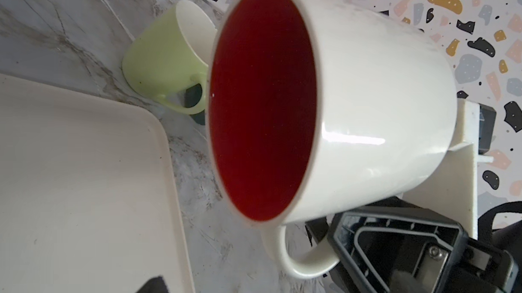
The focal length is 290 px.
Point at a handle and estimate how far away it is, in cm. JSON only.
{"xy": [319, 259], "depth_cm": 13.6}
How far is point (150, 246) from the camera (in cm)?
28.9
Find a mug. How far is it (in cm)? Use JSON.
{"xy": [165, 60], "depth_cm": 31.0}
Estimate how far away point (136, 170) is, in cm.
30.6
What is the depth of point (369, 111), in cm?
8.6
